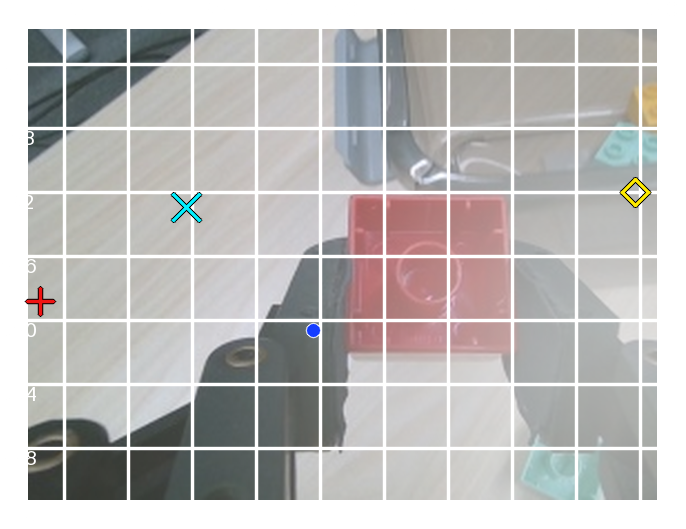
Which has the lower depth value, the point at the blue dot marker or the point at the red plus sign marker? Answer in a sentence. The point at the blue dot marker sits closer.
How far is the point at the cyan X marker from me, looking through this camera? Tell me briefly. Around 344 millimeters.
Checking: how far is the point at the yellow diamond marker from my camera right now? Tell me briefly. Roughly 144 millimeters from the viewpoint.
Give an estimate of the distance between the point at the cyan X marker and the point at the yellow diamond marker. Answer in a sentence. I'd say 283 millimeters.
